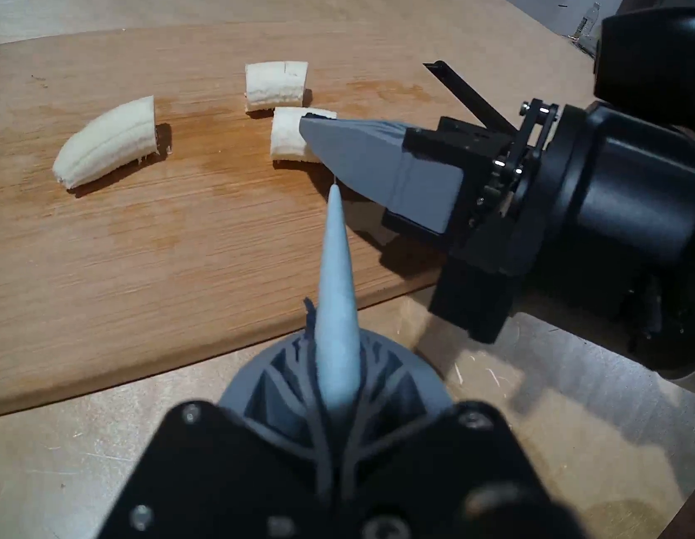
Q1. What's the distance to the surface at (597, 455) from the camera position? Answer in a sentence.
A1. The camera is separated from the surface at (597, 455) by 17.7 centimeters.

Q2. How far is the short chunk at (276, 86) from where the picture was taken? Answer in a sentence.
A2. The estimated depth of the short chunk at (276, 86) from the camera is 22.0 centimeters.

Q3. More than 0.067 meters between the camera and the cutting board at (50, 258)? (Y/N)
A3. Y

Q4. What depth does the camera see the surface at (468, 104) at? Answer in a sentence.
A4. The camera sees the surface at (468, 104) at a depth of 30.7 centimeters.

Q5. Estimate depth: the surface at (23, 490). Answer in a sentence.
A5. The range from the camera to the surface at (23, 490) is 12.4 centimeters.

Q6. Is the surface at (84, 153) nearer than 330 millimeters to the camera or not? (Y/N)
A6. Y

